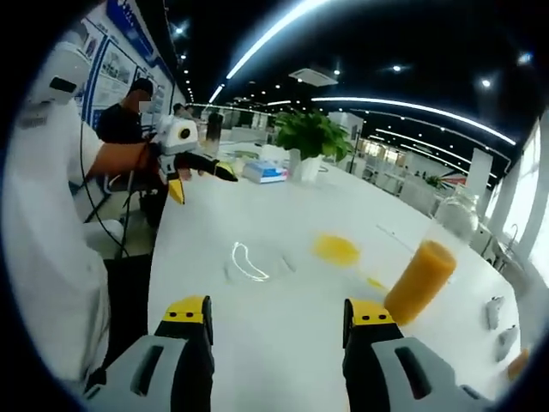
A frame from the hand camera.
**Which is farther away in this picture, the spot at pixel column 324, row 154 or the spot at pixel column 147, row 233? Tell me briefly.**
The spot at pixel column 147, row 233 is further away.

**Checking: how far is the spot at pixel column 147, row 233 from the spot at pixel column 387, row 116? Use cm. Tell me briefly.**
I'd say 614.7cm.

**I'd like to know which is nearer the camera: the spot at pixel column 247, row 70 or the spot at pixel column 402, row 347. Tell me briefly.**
The spot at pixel column 402, row 347 is the nearer one.

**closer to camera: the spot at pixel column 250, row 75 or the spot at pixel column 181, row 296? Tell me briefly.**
Should be the spot at pixel column 181, row 296.

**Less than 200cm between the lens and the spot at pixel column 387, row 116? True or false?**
False

